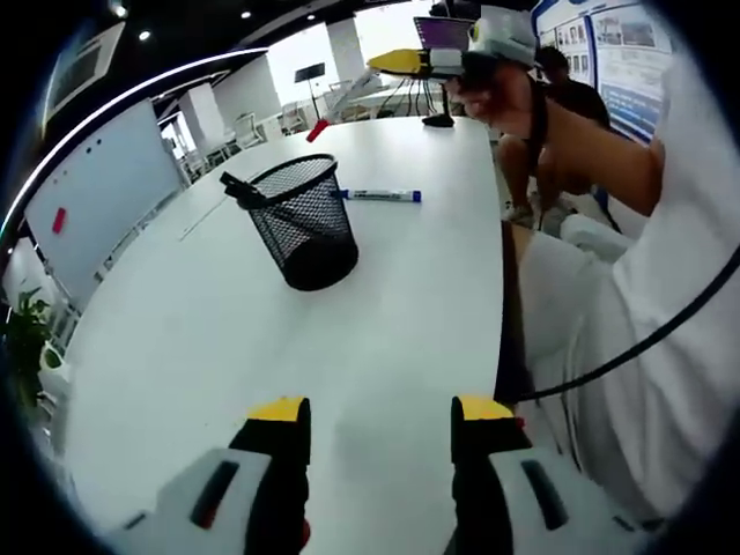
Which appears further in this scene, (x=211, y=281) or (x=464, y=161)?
(x=464, y=161)

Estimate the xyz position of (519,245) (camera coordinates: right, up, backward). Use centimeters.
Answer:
(22.9, 5.9, -34.9)

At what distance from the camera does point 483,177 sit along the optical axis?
0.319 m

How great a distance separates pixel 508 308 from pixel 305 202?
31.5cm

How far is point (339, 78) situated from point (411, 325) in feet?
17.506

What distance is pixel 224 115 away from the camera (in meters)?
3.980

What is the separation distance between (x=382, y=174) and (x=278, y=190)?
20.6cm

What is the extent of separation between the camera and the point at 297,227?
0.572ft

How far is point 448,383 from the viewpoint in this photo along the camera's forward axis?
144 mm

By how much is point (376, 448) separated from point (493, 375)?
0.088 m

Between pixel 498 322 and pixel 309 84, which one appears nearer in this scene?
pixel 498 322

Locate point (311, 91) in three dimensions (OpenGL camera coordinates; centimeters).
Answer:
(-130.4, 367.2, -354.0)

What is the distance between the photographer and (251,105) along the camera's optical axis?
3.853m

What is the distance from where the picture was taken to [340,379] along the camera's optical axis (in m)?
0.158

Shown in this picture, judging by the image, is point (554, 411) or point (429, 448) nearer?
point (429, 448)

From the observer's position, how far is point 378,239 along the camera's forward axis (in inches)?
9.93

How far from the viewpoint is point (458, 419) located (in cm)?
8.7
